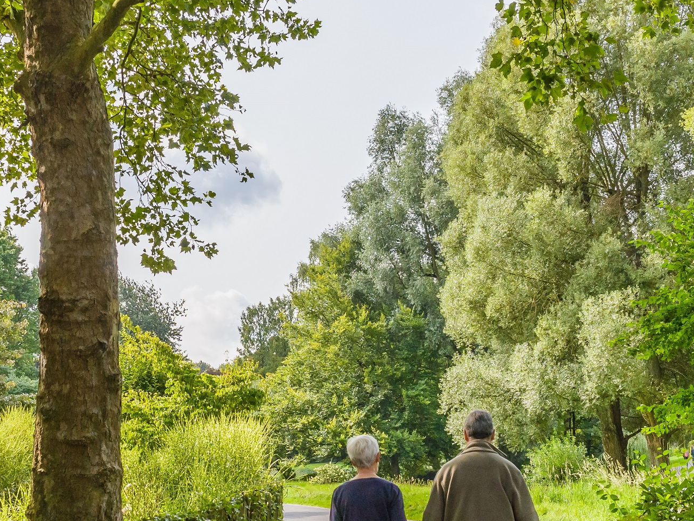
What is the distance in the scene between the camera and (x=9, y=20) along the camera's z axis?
11.1 metres

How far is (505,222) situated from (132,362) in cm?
1246

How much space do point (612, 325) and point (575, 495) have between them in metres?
4.79

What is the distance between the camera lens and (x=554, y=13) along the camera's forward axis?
10.3 m

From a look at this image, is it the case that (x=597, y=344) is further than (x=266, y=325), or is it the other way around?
(x=266, y=325)

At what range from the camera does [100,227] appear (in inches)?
310

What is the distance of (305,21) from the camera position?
13676mm

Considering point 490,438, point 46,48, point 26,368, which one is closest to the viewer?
point 490,438

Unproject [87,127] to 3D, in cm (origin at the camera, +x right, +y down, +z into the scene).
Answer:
(-216, -110, 809)

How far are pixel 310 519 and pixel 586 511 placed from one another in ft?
20.8

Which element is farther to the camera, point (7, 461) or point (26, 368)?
point (26, 368)

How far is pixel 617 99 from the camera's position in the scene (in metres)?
30.4

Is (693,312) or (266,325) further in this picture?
(266,325)

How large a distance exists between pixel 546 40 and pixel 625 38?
19389 millimetres

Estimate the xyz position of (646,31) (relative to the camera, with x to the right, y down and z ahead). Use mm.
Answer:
(2835, -2176, 9784)

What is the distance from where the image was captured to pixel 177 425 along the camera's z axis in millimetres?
17669

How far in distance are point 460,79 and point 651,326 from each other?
34.9 meters

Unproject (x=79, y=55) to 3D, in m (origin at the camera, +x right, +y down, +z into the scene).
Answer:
(-2.17, -1.66, 7.91)

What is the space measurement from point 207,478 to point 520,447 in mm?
17878

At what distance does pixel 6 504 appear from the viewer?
13883mm

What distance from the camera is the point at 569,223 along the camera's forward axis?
1138 inches

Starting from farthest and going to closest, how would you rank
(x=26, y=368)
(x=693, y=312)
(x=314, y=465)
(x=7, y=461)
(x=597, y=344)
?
1. (x=26, y=368)
2. (x=314, y=465)
3. (x=597, y=344)
4. (x=7, y=461)
5. (x=693, y=312)

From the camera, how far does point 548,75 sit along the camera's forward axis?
1034 cm
